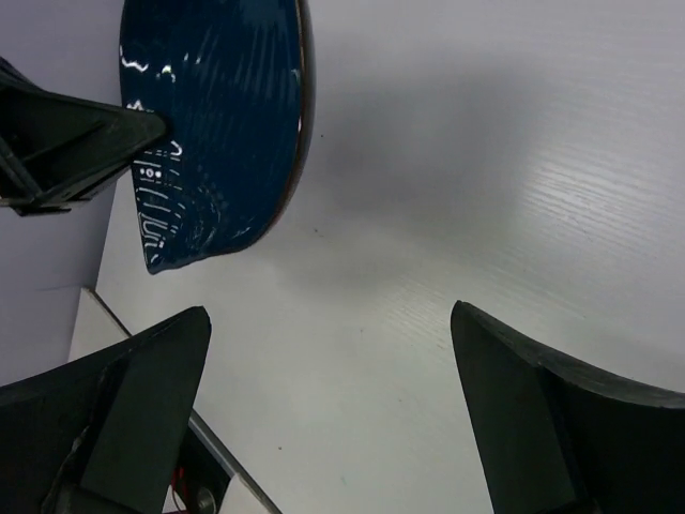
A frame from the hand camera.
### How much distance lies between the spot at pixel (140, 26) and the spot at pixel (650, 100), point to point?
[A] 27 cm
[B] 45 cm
A

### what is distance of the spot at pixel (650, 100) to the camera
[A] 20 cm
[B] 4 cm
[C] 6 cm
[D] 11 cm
A

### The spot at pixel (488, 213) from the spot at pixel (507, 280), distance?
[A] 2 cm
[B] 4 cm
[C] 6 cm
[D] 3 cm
B

